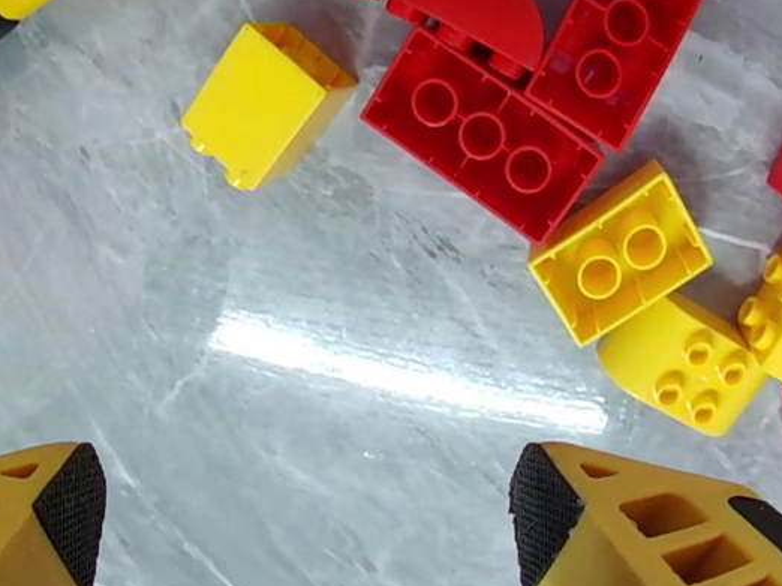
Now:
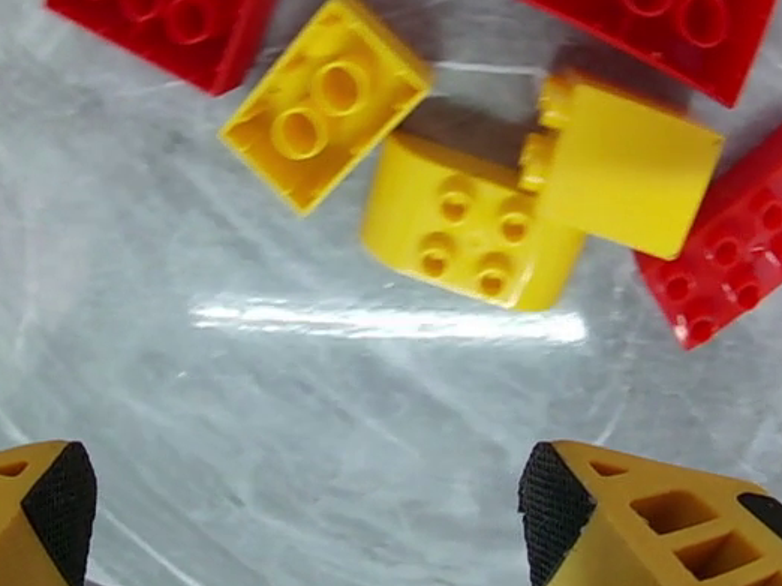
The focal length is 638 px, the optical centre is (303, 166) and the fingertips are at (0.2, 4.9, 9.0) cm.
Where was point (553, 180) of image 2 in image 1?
[779, 344]
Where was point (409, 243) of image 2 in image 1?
[651, 376]
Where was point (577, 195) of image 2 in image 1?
out of view
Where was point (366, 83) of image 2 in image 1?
[665, 246]
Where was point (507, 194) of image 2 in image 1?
[734, 347]
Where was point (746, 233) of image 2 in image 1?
out of view
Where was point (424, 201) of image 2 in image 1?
[675, 345]
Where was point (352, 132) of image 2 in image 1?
[645, 284]
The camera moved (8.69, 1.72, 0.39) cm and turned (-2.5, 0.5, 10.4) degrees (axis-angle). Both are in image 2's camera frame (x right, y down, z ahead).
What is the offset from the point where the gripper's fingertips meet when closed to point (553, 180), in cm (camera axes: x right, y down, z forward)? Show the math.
Match in image 1: (779, 344)
Lens distortion: too large to triangulate
Depth ≈ 13.4 cm
Right of the camera ≈ 5.6 cm
Down from the camera ≈ 0.3 cm
Offset = (right, down, depth) - fingertips = (5.6, 0.3, 13.4) - (0.2, 4.9, 9.0) = (5.4, -4.6, 4.4) cm
Between the fingers? no
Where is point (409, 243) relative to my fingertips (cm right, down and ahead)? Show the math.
Match in image 1: (651, 376)
Lens distortion: too large to triangulate
Depth ≈ 16.3 cm
Right of the camera = (x - centre x) * depth / focal length = (409 - 303) * 16.3 / 638 = 2.7 cm
Down from the camera = (y - centre y) * depth / focal length = (243 - 166) * 16.3 / 638 = 2.0 cm
Offset = (right, down, depth) - fingertips = (2.7, 2.0, 16.3) - (0.2, 4.9, 9.0) = (2.5, -2.9, 7.3) cm
Between the fingers? no
